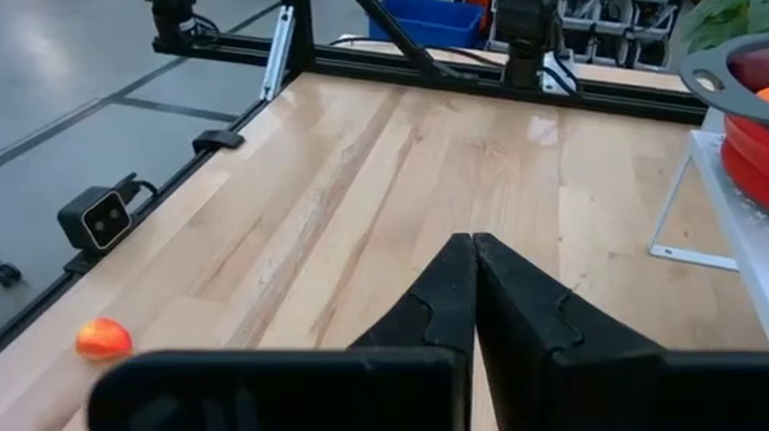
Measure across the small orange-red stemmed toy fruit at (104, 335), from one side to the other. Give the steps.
Real span ~ 3.0 cm
Edges: (104, 318), (104, 359)
Span in the image = 359 - 318 = 41 px
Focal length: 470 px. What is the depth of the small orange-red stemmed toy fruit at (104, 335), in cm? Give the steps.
Distance = focal length * real span / span in the image = 470 * 3.0 / 41 = 34.4 cm
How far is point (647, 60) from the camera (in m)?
2.30
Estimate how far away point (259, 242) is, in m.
0.47
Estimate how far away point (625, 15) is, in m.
2.19
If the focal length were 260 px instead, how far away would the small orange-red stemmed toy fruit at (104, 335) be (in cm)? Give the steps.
Distance = focal length * real span / span in the image = 260 * 3.0 / 41 = 19.0 cm
